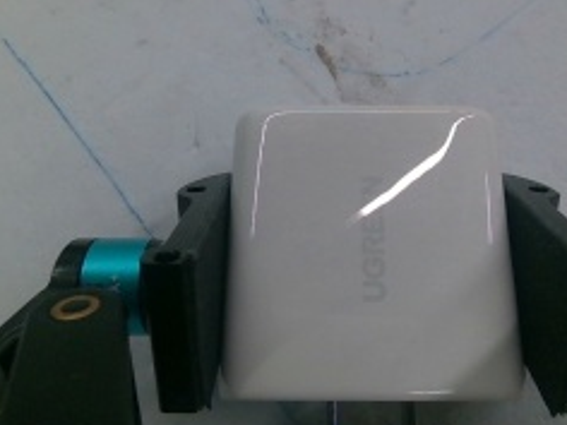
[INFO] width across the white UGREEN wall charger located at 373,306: 44 mm
